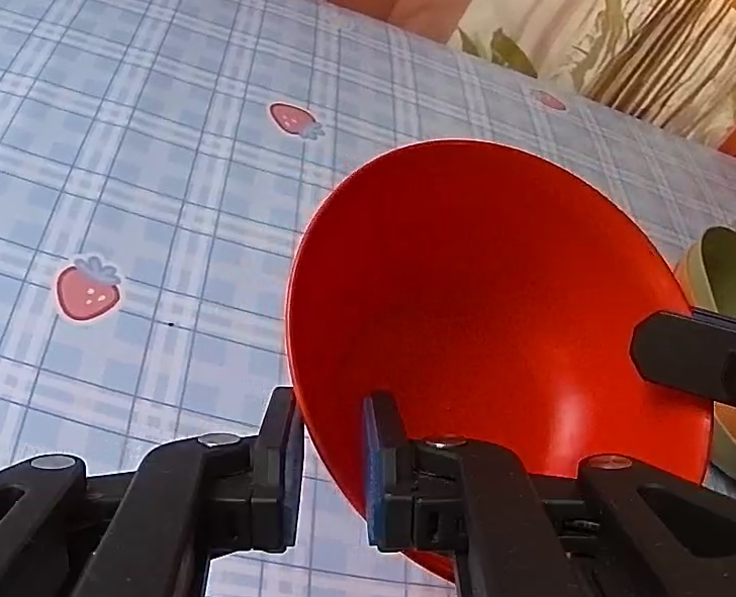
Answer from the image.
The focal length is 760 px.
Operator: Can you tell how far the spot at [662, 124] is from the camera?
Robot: 67.1 cm
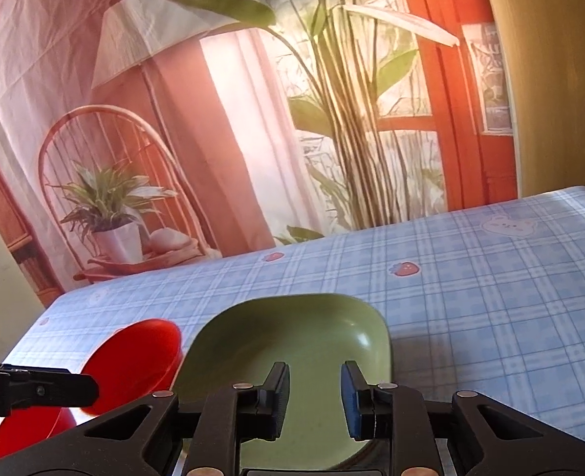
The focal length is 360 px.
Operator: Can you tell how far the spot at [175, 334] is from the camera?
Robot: 30.0 cm
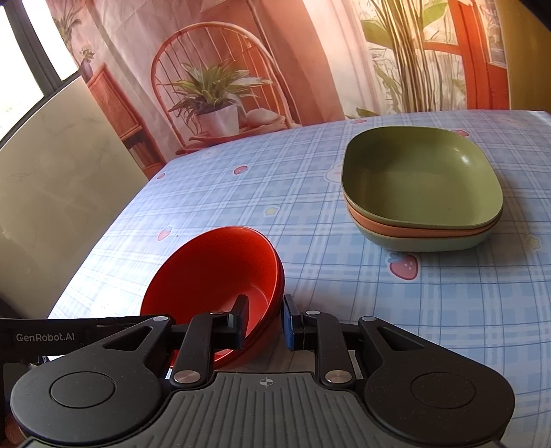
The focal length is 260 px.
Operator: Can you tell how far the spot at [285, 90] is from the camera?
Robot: 52.5 cm
